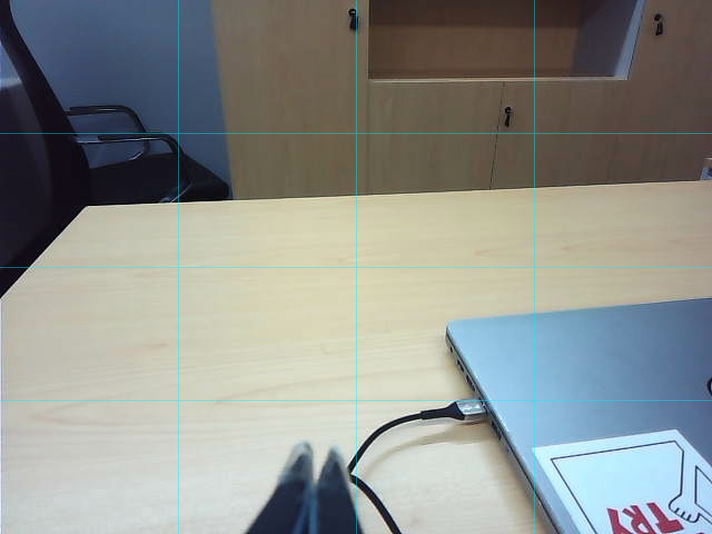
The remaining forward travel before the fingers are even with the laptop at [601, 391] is 18 cm.
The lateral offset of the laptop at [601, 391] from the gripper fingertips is 16 cm to the right.
